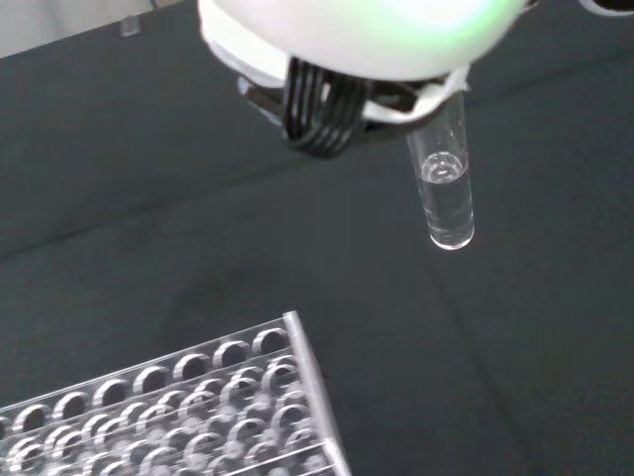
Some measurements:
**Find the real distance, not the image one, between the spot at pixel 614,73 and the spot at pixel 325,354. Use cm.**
36.5

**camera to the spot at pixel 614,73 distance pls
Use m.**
0.542

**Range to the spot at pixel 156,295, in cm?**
47.3

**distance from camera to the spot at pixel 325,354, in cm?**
41.8

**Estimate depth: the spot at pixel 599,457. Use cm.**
35.0

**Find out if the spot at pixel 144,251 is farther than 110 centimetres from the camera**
no

